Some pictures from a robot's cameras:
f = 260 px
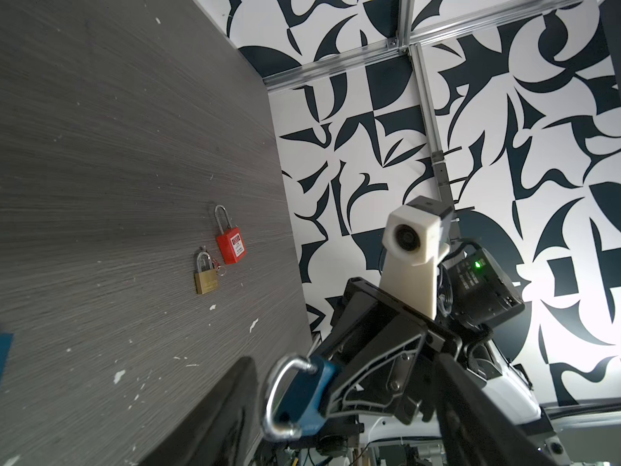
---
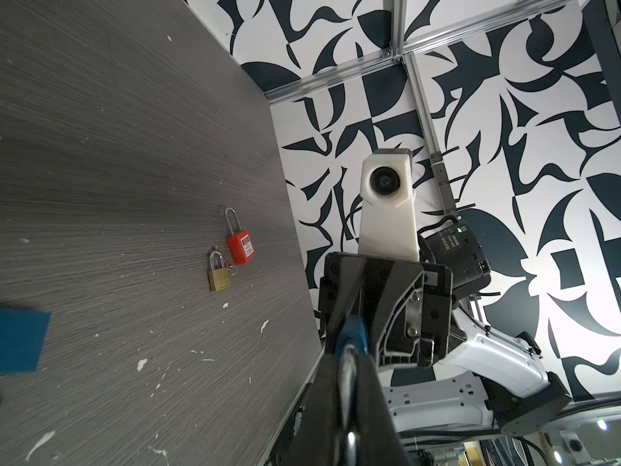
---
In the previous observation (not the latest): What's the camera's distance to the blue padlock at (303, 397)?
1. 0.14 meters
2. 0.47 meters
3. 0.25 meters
1. 0.14 meters
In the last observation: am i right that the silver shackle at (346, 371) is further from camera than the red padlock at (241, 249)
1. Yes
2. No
2. No
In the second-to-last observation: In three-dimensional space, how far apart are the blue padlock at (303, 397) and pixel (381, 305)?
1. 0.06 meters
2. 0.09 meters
2. 0.09 meters
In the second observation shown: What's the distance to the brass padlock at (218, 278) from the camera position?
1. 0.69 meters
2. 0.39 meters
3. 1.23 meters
2. 0.39 meters
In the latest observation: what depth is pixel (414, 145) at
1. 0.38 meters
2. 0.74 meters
2. 0.74 meters
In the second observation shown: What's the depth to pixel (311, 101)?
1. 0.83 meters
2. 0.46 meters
1. 0.83 meters
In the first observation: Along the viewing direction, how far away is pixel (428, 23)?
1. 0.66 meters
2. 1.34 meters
1. 0.66 meters
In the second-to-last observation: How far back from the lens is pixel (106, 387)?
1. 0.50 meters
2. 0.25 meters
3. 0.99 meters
2. 0.25 meters
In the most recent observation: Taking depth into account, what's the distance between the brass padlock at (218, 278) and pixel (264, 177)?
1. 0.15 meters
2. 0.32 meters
2. 0.32 meters
